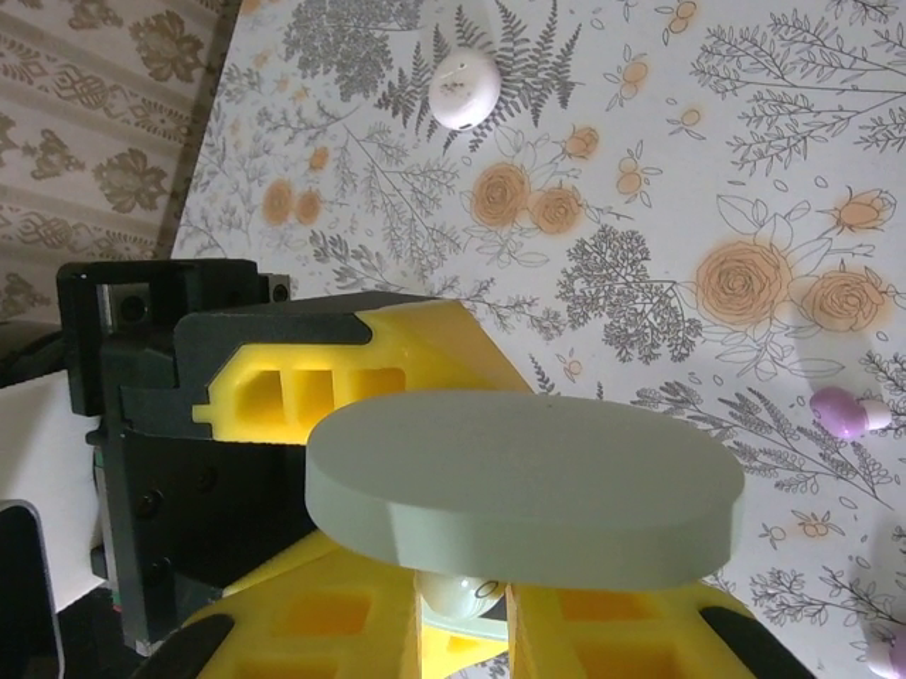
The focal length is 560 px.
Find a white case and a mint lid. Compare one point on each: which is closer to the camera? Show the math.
White case: pixel (463, 89), depth ≈ 33.6 cm
Mint lid: pixel (524, 488), depth ≈ 6.3 cm
Depths: 6.3 < 33.6
Closer: mint lid
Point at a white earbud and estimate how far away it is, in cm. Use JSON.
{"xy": [460, 594], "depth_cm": 9.9}
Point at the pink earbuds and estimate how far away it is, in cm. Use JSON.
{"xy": [845, 412], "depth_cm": 22.0}
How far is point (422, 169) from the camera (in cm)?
37.5
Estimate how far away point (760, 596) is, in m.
0.243
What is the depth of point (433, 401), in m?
0.087
